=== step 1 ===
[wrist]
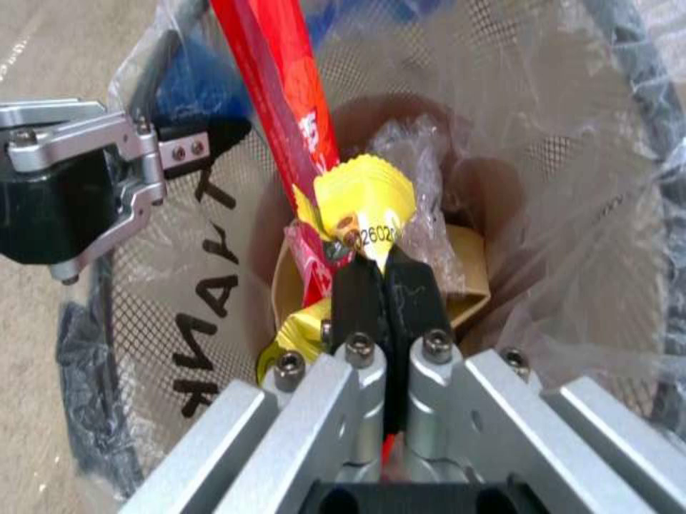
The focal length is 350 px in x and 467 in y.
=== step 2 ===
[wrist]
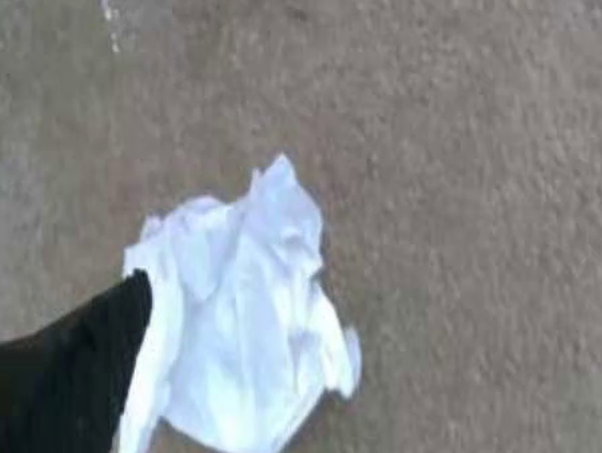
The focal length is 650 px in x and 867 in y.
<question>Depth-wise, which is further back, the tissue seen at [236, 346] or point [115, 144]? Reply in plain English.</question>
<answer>Ranking the tissue seen at [236, 346] and point [115, 144] by depth, the farther comes out as point [115, 144].</answer>
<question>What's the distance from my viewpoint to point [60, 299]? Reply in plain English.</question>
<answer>Point [60, 299] appears at a camera distance of 265mm.</answer>
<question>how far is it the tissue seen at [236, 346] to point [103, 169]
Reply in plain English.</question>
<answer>Measured point to point, the tissue seen at [236, 346] and point [103, 169] are 86mm apart.</answer>
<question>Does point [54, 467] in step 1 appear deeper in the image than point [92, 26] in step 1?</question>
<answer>Nope</answer>
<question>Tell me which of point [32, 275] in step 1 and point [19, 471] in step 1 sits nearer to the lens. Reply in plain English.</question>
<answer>Out of point [32, 275] in step 1 and point [19, 471] in step 1, closest to the camera is point [19, 471] in step 1.</answer>
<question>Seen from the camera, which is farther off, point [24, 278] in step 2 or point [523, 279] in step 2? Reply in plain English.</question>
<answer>As for point [24, 278] in step 2 and point [523, 279] in step 2, the farther away is point [24, 278] in step 2.</answer>
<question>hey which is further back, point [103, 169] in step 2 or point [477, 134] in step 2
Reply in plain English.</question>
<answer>In terms of distance to the camera, between point [103, 169] in step 2 and point [477, 134] in step 2 the larger belongs to point [103, 169] in step 2.</answer>
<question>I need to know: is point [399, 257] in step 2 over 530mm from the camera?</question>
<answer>Nope</answer>
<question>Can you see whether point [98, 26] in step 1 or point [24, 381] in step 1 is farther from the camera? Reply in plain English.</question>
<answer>For point [98, 26] in step 1 versus point [24, 381] in step 1, the deeper object is point [98, 26] in step 1.</answer>
